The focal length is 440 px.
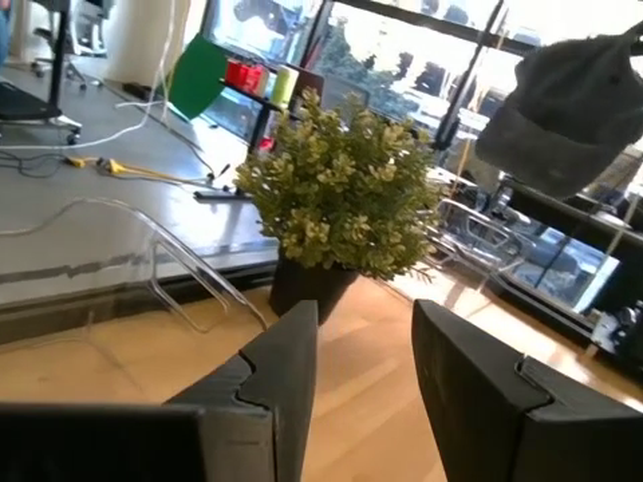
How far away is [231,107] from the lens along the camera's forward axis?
3858 mm

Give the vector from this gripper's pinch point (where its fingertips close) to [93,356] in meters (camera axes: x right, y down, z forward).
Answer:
(-0.166, 0.060, 0.185)

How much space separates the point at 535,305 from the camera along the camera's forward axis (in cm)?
71.8

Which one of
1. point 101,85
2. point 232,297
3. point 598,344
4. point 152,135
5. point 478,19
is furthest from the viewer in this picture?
point 101,85

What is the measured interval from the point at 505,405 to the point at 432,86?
3.544 metres

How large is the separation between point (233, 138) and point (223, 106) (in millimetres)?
334

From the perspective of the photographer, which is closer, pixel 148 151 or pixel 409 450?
pixel 409 450

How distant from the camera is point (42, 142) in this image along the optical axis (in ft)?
8.735

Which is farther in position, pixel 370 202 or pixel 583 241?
pixel 583 241

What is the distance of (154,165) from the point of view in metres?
3.017

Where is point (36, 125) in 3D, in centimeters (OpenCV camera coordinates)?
(-174.7, -71.1, 261.5)

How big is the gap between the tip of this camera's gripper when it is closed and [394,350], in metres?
0.371

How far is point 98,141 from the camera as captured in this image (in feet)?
9.857

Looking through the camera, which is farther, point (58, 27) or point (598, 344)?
point (58, 27)

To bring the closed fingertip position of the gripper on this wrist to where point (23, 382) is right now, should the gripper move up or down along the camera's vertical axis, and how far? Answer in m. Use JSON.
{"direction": "down", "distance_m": 0.065}

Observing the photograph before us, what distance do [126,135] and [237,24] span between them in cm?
160.3

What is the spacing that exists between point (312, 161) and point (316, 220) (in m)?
0.047

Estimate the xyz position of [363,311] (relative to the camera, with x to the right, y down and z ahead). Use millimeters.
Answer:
(50, 84, 515)

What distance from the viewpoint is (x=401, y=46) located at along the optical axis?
11.041 feet

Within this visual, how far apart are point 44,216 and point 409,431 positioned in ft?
6.884

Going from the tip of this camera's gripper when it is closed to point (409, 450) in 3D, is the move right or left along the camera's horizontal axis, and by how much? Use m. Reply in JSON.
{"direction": "right", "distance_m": 0.059}

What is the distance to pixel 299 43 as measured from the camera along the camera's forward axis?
3768 mm

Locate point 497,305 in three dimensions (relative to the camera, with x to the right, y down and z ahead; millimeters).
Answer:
(284, 105, 701)

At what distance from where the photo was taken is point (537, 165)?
1.823ft

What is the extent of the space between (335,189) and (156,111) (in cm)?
445.4

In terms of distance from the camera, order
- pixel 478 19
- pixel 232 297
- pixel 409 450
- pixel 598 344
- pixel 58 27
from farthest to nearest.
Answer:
pixel 478 19 > pixel 58 27 > pixel 598 344 > pixel 232 297 > pixel 409 450

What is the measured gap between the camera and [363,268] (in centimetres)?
37.0
